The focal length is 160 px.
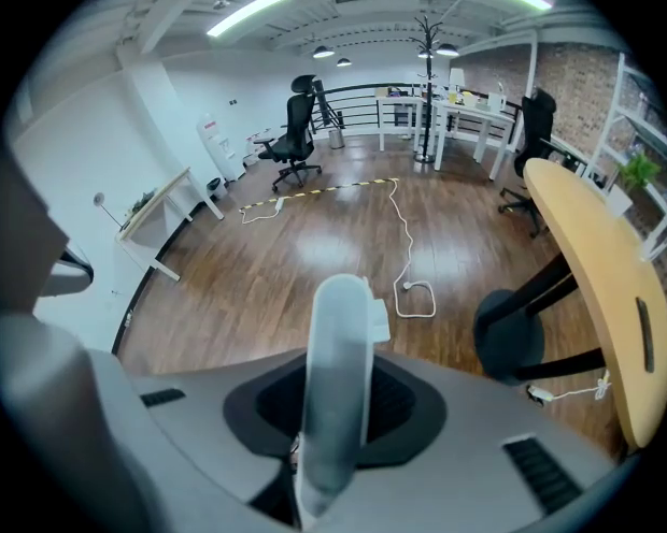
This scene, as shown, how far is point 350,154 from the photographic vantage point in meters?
2.02

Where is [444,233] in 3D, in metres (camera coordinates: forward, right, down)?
(1.022, 0.809, -0.237)

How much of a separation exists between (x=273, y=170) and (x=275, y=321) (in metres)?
2.30

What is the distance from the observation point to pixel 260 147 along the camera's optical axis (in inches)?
102.82

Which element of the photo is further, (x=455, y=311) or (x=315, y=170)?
(x=315, y=170)

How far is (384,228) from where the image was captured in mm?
1150

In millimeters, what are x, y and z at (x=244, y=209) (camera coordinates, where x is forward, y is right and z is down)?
(1732, -1058, -679)

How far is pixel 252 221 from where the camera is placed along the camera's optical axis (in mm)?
1540

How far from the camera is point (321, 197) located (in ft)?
4.99

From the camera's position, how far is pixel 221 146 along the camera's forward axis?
1909 mm

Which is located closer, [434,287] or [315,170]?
[434,287]

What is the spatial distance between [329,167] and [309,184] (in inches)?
17.17

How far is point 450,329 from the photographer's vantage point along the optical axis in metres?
0.70

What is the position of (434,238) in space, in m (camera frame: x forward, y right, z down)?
(1.022, 0.710, -0.200)

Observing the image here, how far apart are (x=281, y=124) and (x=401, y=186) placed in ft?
13.05

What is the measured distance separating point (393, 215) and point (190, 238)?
240.2 centimetres

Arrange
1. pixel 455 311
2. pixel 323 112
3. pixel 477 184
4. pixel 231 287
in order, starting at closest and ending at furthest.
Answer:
pixel 455 311, pixel 231 287, pixel 477 184, pixel 323 112

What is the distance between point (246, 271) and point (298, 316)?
60.1 cm

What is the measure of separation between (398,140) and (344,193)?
1.78 m

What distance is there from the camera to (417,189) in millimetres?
1332

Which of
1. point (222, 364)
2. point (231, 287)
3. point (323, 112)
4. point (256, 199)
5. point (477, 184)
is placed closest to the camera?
point (222, 364)

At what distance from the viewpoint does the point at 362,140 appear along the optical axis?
2.29 m
